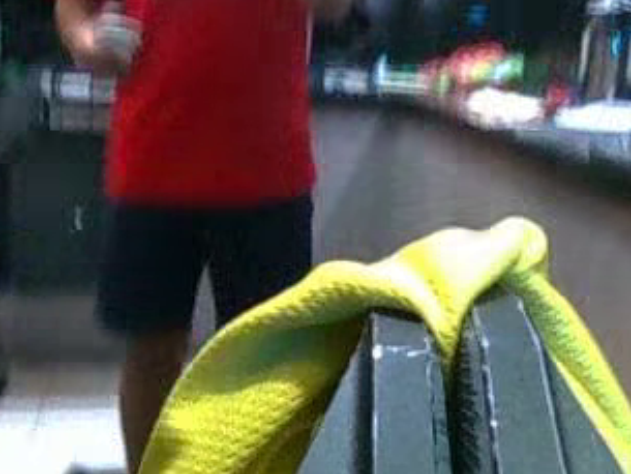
pixel (365, 321) range from camera	4 inches
pixel (325, 332) range from camera	4 inches
pixel (596, 375) vs pixel (487, 404) farther	pixel (596, 375)
measured depth of pixel (408, 456)	3 inches
camera-to-pixel (483, 292) distance	4 inches
